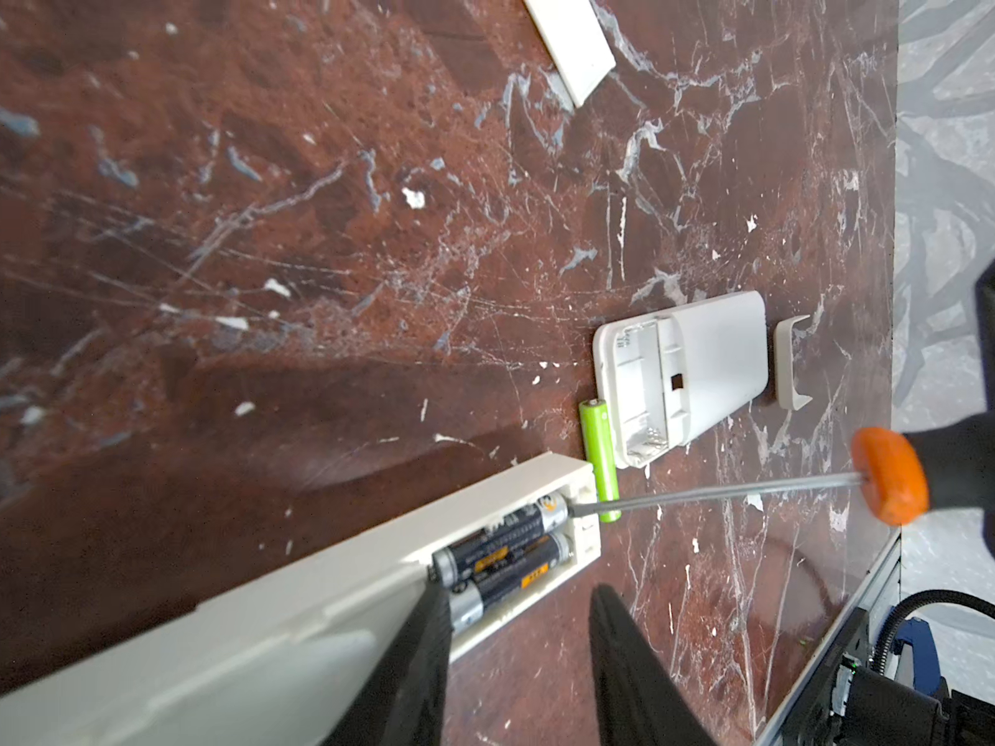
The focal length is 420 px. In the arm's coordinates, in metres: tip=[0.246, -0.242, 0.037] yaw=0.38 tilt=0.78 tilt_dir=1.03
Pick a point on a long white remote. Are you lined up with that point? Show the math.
Long white remote: at (283, 607)
Going straight down, the gripper lands at: (483, 591)
Offset right in the image ≈ -0.042 m
Offset up in the image ≈ 0.007 m (measured parallel to the ground, though from here the point appears below the landing spot)
Image right, in the arm's axes = (cos(yaw), sin(yaw)) = (cos(0.38), sin(0.38)) = (0.929, 0.371)
Image up, in the arm's axes = (-sin(yaw), cos(yaw)) = (-0.371, 0.929)
Move = offset right × image right + offset up × image up = -0.042 × (0.929, 0.371) + 0.007 × (-0.371, 0.929) = (-0.042, -0.009) m
Goal = tip + move = (0.246, -0.242) + (-0.042, -0.009) = (0.204, -0.251) m
Length of the move = √((-0.042)² + (-0.009)²) = 0.043 m
Lined up (within 0.02 m)? 0.043 ≥ 0.02, so no
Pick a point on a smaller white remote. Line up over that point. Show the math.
Smaller white remote: at (696, 368)
Going straight down, the gripper lands at: (483, 591)
Offset right in the image ≈ 0.113 m
Offset up in the image ≈ 0.049 m
Image right, in the arm's axes = (cos(yaw), sin(yaw)) = (cos(0.38), sin(0.38)) = (0.929, 0.371)
Image up, in the arm's axes = (-sin(yaw), cos(yaw)) = (-0.371, 0.929)
Move = offset right × image right + offset up × image up = 0.113 × (0.929, 0.371) + 0.049 × (-0.371, 0.929) = (0.087, 0.087) m
Goal = tip + move = (0.246, -0.242) + (0.087, 0.087) = (0.333, -0.155) m
Length of the move = √(0.087² + 0.087²) = 0.123 m
Lined up already (within 0.02 m)? 0.123 ≥ 0.02, so no
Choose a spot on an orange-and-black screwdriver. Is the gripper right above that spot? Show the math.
Orange-and-black screwdriver: at (956, 462)
Going straight down, the gripper lands at: (483, 591)
Offset right in the image ≈ 0.058 m
Offset up in the image ≈ 0.034 m
Image right, in the arm's axes = (cos(yaw), sin(yaw)) = (cos(0.38), sin(0.38)) = (0.929, 0.371)
Image up, in the arm's axes = (-sin(yaw), cos(yaw)) = (-0.371, 0.929)
Move = offset right × image right + offset up × image up = 0.058 × (0.929, 0.371) + 0.034 × (-0.371, 0.929) = (0.041, 0.053) m
Goal = tip + move = (0.246, -0.242) + (0.041, 0.053) = (0.287, -0.189) m
Length of the move = √(0.041² + 0.053²) = 0.067 m
Lined up (within 0.02 m)? 0.067 ≥ 0.02, so no
